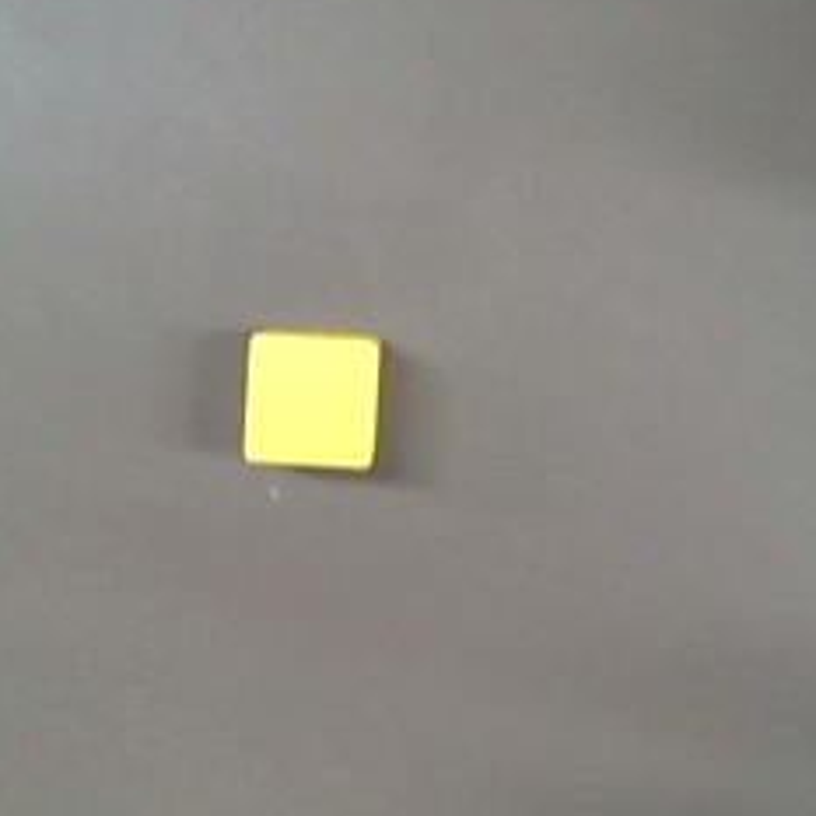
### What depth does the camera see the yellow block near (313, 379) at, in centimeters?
51.9cm.

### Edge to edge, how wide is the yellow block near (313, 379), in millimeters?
50mm.

